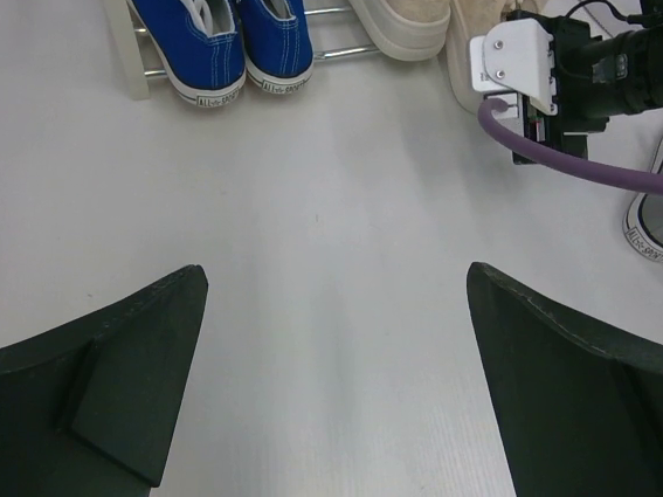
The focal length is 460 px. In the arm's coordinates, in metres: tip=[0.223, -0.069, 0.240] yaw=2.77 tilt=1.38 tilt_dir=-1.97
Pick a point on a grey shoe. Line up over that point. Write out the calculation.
Grey shoe: at (662, 225)
Spot straight below the gripper: (288, 386)
Gap right in the image ≈ 0.346 m
Gap up in the image ≈ 0.152 m
Image right, in the arm's axes = (cos(yaw), sin(yaw)) = (cos(2.77), sin(2.77)) = (-0.932, 0.363)
Image up, in the arm's axes = (-sin(yaw), cos(yaw)) = (-0.363, -0.932)
Move = gap right · image right + gap up · image up = 0.346 · (-0.932, 0.363) + 0.152 · (-0.363, -0.932) = (-0.378, -0.016) m
Target = tip + move = (0.223, -0.069) + (-0.378, -0.016) = (-0.155, -0.085) m
Distance to move = √((-0.378)² + (-0.016)²) = 0.378 m
Lined up to begin with (within 0.02 m)? 0.378 ≥ 0.02, so no
